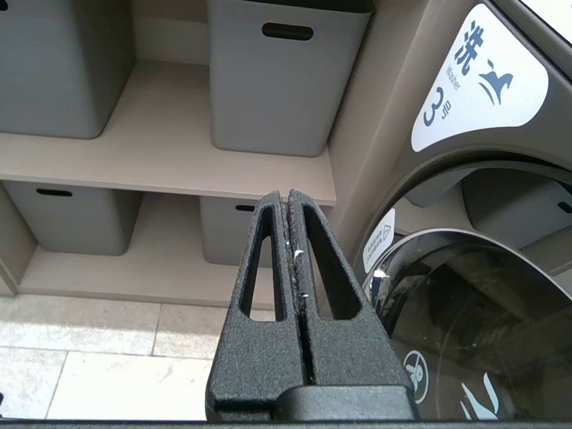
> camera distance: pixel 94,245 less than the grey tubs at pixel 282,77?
nope
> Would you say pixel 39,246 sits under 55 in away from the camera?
yep
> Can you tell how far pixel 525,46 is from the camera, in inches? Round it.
11 in
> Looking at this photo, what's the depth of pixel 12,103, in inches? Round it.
26 in
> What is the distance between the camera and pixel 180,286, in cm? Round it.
101 cm
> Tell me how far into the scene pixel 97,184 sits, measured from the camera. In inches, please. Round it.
27 in
